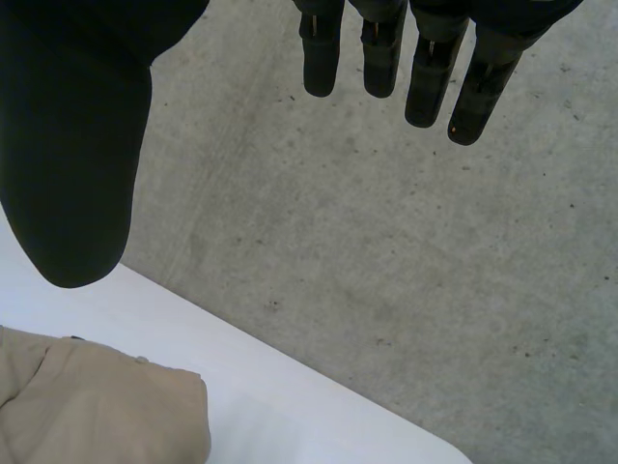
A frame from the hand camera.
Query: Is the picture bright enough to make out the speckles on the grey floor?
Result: Yes, the light is bright enough for the floor's speckles to show.
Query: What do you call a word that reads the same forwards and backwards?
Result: A palindrome
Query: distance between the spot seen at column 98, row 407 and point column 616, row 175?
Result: about 772 millimetres
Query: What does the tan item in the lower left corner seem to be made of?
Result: Cloth
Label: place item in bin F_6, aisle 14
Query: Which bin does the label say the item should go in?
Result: Bin F_6
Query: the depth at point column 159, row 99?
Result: about 709 millimetres
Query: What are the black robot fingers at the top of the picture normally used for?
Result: They are normally used for gripping and handling objects.
